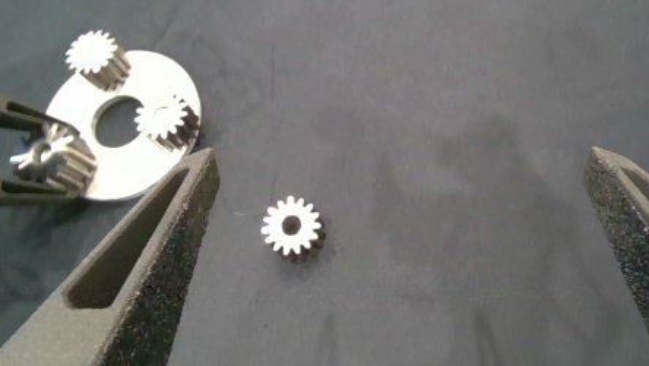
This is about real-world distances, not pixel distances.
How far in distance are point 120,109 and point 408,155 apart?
0.253 m

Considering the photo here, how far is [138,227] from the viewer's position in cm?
9.8

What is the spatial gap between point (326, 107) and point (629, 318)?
10.69 inches

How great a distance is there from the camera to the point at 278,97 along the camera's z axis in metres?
0.406

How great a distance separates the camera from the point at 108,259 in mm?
90

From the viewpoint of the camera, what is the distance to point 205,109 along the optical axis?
1.355 feet

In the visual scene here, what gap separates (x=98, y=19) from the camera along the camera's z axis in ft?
1.530

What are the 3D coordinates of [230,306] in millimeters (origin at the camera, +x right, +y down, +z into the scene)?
(-68, 91, 352)

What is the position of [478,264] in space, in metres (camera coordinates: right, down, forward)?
(0.111, 0.058, 0.334)

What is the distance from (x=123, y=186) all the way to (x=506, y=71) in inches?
12.79

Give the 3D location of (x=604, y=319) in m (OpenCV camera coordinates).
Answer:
(0.191, 0.093, 0.309)

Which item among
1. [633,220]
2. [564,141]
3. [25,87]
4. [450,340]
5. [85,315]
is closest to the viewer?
[85,315]

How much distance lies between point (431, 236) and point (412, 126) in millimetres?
91

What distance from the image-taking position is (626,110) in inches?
14.00

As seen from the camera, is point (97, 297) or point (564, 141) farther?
point (564, 141)

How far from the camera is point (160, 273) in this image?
9.1 centimetres

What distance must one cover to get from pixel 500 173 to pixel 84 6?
0.419 m

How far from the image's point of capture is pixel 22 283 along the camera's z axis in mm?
385

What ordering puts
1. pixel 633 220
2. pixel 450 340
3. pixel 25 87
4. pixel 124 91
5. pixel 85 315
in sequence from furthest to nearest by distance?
1. pixel 25 87
2. pixel 124 91
3. pixel 450 340
4. pixel 633 220
5. pixel 85 315

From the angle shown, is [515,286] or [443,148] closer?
[515,286]

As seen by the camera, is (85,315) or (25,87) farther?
(25,87)

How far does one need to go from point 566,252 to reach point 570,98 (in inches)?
4.95

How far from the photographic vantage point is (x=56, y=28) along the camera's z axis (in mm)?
470
